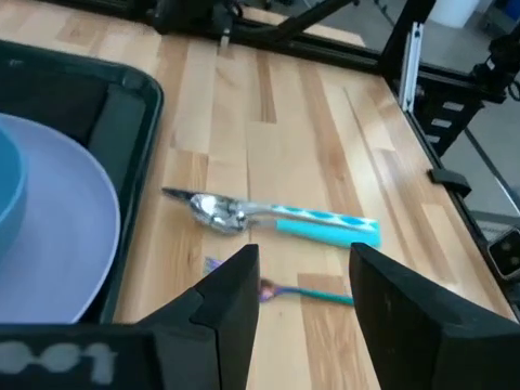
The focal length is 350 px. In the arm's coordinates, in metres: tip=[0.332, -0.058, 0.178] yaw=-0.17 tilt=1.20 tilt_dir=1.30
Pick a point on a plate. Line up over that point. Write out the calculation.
Plate: at (56, 249)
Where the gripper would land: below the picture
Error right in the picture ≈ -0.140 m
Error up in the picture ≈ 0.101 m
Picture right, in the arm's axes = (cos(yaw), sin(yaw)) = (cos(-0.17), sin(-0.17)) = (0.986, -0.169)
Picture up, in the arm's axes = (-sin(yaw), cos(yaw)) = (0.169, 0.986)
Move = error right × picture right + error up × picture up = -0.140 × (0.986, -0.169) + 0.101 × (0.169, 0.986) = (-0.121, 0.123) m
Goal = tip + move = (0.332, -0.058) + (-0.121, 0.123) = (0.211, 0.065) m
Length of the move = √((-0.121)² + 0.123²) = 0.173 m
Lined up before moving (within 0.02 m)? 0.173 ≥ 0.02, so no
